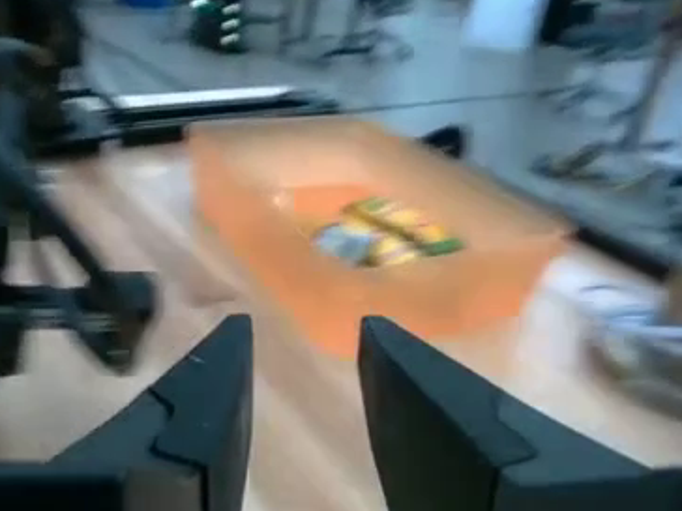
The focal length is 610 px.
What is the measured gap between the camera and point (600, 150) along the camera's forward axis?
374.4 cm

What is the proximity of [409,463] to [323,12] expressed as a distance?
18.891ft

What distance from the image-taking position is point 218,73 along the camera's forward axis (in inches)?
171.42

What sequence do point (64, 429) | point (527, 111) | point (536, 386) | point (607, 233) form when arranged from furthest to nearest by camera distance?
1. point (527, 111)
2. point (607, 233)
3. point (536, 386)
4. point (64, 429)

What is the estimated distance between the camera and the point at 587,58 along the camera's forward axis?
4.97 metres

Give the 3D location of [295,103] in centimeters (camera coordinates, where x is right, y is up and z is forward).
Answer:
(-6.2, 19.9, 79.5)

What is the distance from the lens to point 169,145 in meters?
0.64

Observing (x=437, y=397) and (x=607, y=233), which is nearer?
(x=437, y=397)

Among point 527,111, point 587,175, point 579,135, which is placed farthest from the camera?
point 527,111

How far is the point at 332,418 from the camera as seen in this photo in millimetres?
328

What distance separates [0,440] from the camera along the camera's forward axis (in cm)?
26.9

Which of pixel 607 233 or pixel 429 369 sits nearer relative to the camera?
pixel 429 369

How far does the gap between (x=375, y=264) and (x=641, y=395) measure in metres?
0.18

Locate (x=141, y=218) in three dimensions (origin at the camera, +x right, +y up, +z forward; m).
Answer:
(-0.165, 0.031, 0.484)

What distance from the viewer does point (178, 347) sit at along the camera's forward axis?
35.4 cm

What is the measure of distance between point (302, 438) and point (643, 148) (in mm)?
3900

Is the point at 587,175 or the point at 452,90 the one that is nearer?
the point at 587,175

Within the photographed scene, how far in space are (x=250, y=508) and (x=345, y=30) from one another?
5.61 meters

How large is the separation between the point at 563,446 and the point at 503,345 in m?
0.36

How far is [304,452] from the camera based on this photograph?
0.30 metres

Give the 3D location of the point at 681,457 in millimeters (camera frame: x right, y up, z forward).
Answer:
(178, -107, 355)

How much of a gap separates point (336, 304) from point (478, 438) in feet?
0.94

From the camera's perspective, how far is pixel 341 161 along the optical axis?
0.61 meters
